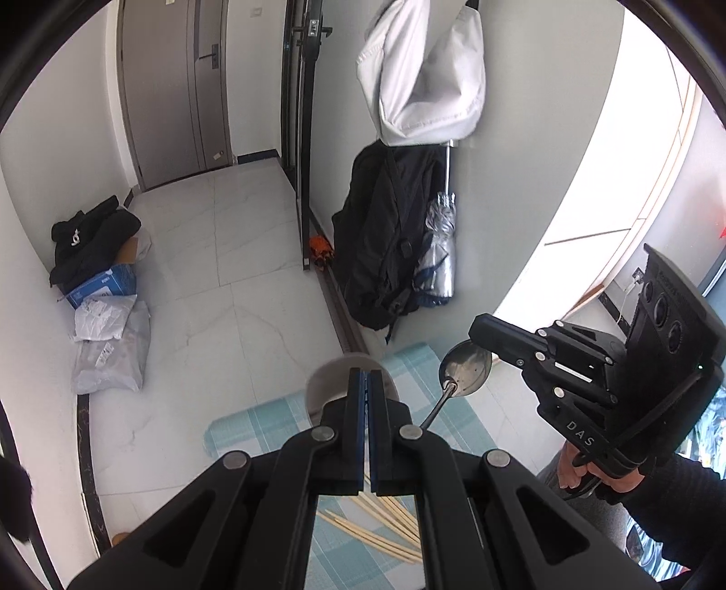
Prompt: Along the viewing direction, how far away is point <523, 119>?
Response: 27.6 centimetres

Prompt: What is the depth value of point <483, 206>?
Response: 41.9 centimetres

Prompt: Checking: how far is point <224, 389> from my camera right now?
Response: 84.1 centimetres

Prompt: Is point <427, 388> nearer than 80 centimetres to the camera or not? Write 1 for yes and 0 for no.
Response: 1

